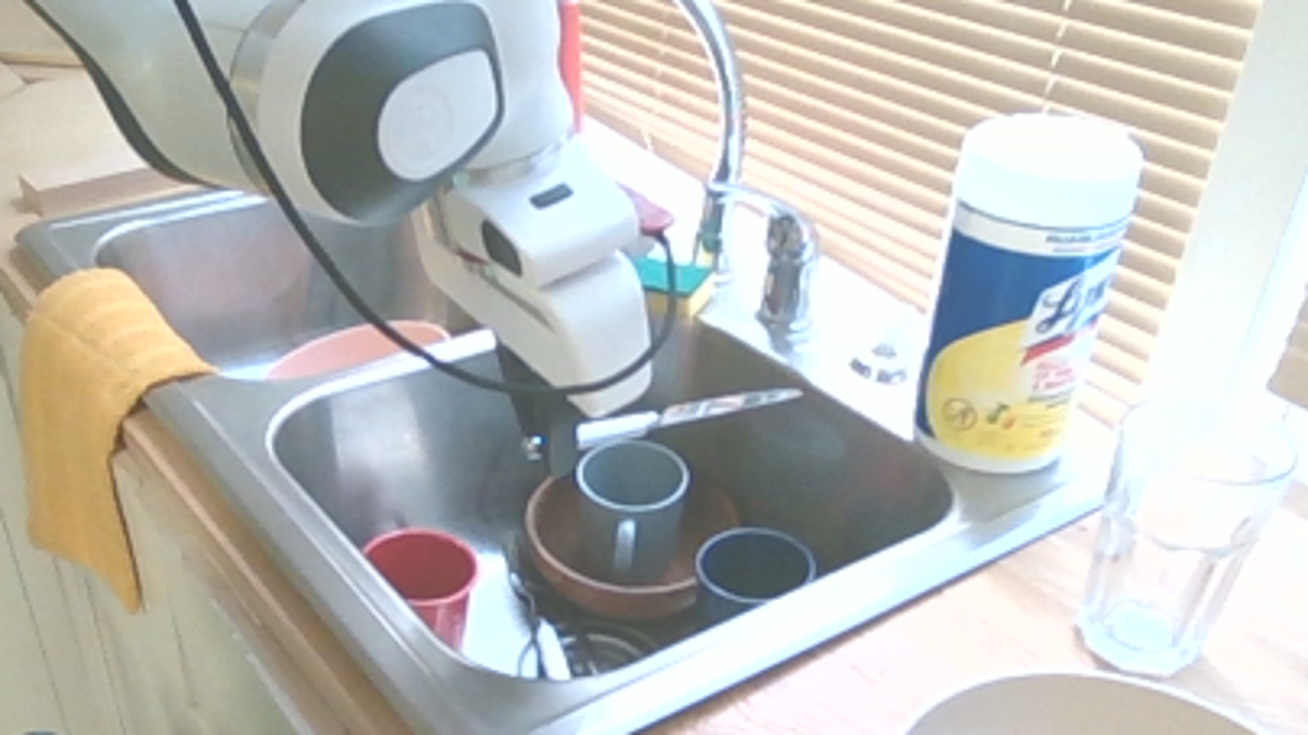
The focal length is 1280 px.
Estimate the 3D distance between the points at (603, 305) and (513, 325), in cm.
8.3
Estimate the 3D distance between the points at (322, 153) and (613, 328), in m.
0.173
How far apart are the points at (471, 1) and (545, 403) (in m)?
0.240
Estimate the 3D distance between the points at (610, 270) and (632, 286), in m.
0.014
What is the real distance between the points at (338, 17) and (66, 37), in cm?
12.5
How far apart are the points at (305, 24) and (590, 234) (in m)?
0.161
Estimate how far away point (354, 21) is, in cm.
51.6
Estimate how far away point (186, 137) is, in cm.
56.7
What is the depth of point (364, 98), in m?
0.511
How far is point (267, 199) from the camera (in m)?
0.573
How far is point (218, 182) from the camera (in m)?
0.582
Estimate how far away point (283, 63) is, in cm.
52.1
